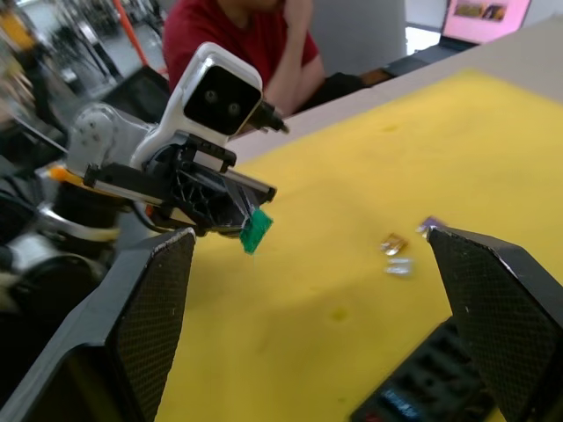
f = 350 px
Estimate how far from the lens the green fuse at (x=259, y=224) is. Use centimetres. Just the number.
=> 14.3
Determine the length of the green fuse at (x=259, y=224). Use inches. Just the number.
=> 0.7
